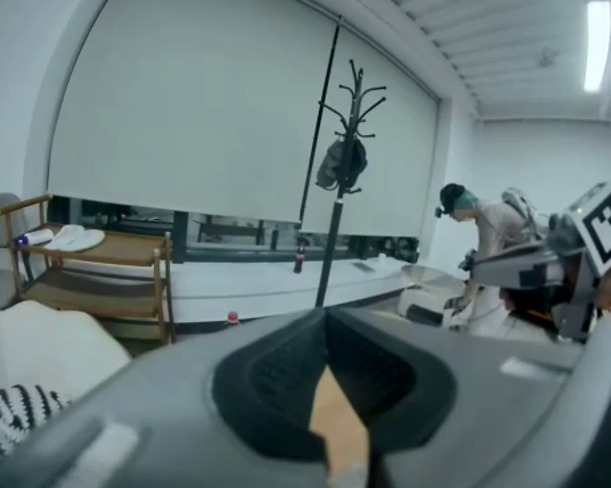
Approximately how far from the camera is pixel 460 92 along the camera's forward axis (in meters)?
1.75

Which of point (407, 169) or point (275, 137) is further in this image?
point (407, 169)

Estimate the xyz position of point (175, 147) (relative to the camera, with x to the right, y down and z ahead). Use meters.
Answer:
(-0.790, -0.544, 1.004)

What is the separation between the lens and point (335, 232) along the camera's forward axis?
108.6cm

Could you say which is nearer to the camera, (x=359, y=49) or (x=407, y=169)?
(x=359, y=49)

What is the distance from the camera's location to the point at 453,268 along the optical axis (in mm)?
2881

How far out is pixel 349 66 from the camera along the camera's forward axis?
128.8cm

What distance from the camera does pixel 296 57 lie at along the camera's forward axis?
3.603ft

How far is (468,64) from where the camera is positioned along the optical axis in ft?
4.36

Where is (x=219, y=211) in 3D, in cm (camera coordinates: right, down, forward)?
(-56.3, -20.0, 125.4)

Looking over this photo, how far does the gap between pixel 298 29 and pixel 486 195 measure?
3.32 metres

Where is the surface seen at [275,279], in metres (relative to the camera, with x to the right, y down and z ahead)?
(-0.210, 0.251, 1.429)

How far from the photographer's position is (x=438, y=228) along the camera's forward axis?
2.27 meters

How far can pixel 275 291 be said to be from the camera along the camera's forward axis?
1.40m

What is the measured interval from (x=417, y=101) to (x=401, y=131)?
0.56 meters

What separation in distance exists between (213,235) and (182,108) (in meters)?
1.58

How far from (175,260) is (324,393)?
3.976 ft

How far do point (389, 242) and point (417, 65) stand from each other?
2247 mm

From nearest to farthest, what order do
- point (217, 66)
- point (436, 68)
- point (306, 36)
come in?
point (217, 66) < point (306, 36) < point (436, 68)

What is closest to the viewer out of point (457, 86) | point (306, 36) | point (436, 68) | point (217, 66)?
point (217, 66)

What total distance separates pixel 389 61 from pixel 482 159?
7.300 feet

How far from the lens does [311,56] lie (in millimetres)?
1137
